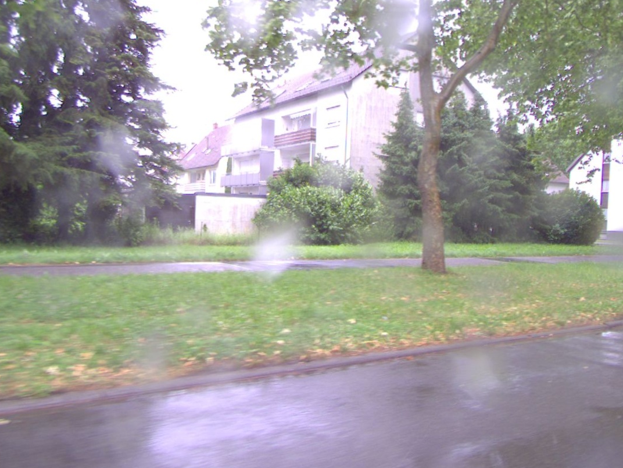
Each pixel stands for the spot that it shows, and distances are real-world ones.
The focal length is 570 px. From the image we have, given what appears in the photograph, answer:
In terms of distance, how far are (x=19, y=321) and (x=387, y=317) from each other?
4757mm

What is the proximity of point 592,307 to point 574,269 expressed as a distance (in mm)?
6055

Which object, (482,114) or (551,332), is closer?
(551,332)

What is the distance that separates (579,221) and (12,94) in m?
37.2

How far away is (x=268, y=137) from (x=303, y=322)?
42.1 m

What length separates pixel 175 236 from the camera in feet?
83.3

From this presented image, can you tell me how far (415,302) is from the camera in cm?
907

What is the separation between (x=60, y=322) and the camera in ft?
21.1

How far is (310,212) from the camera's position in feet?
96.1

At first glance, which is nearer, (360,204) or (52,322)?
(52,322)

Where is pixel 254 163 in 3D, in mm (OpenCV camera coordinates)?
(-5261, -6158, 51412)

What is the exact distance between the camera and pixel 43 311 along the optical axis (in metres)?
6.73

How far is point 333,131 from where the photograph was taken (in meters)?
40.9

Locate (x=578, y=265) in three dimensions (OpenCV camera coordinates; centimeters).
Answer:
(720, 83, 1655)

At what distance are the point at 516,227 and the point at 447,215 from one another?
7.31m

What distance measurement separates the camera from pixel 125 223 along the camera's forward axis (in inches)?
949

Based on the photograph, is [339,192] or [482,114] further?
[482,114]

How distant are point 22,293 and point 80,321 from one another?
171 cm

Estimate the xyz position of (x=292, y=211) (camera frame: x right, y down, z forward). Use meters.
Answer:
(-1.01, -1.11, 29.44)

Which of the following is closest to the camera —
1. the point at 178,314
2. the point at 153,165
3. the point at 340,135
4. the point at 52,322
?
the point at 52,322

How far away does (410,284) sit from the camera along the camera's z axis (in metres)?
11.1

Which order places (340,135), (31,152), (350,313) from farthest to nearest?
(340,135) > (31,152) > (350,313)

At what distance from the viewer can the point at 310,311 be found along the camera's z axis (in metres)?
7.90
